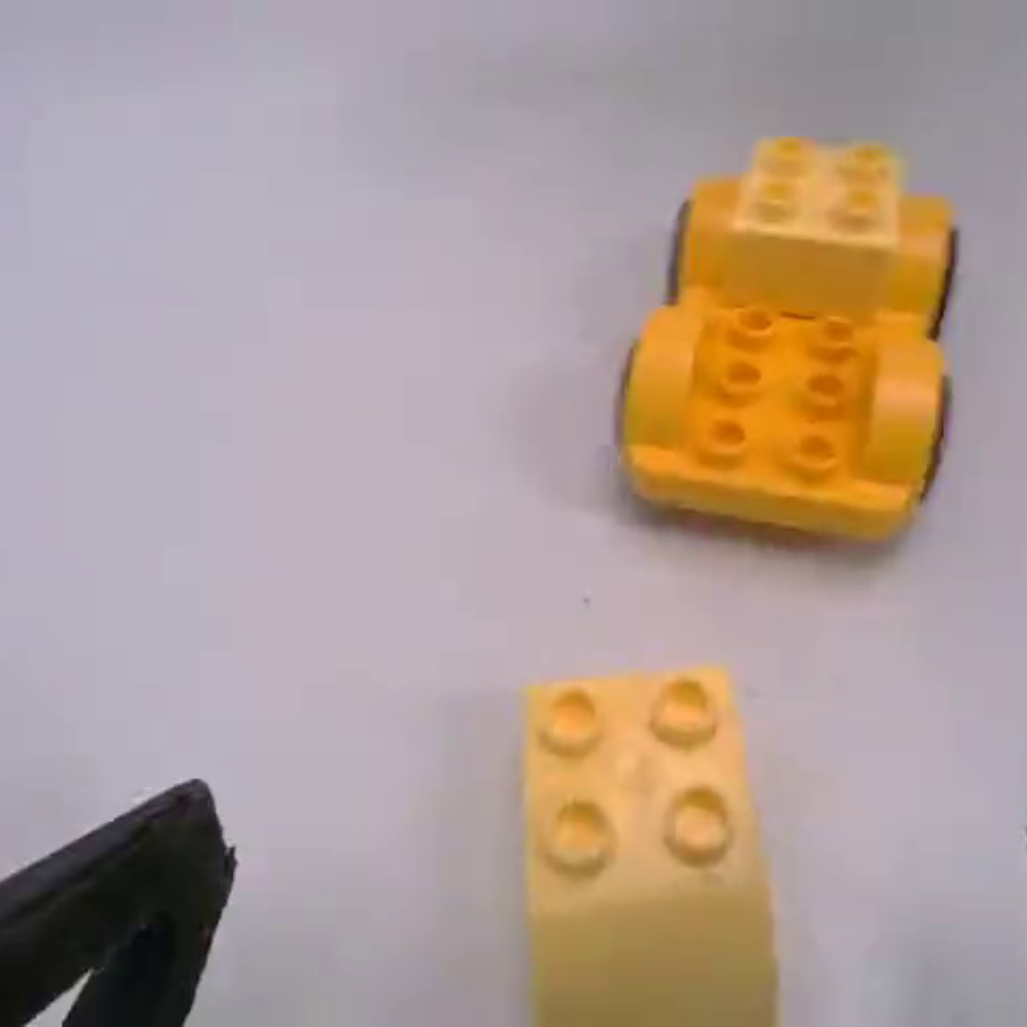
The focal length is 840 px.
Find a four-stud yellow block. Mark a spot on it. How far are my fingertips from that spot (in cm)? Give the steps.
Where the fingertips would meet: at (632, 824), depth: about 9.5 cm
Four-stud yellow block: at (649, 899), depth: about 10.7 cm
Ahead = object depth - fingertip depth = 10.7 - 9.5 = 1.2 cm
Right of the fingertips: about 0.2 cm
Down from the fingertips: about 1.4 cm
Total distance = sqrt(ahead^2 + right^2 + down^2) = sqrt(1.2^2 + 0.2^2 + 1.4^2) = 1.9 cm
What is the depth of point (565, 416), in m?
0.19
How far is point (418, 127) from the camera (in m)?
0.27
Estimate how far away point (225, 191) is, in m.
0.25
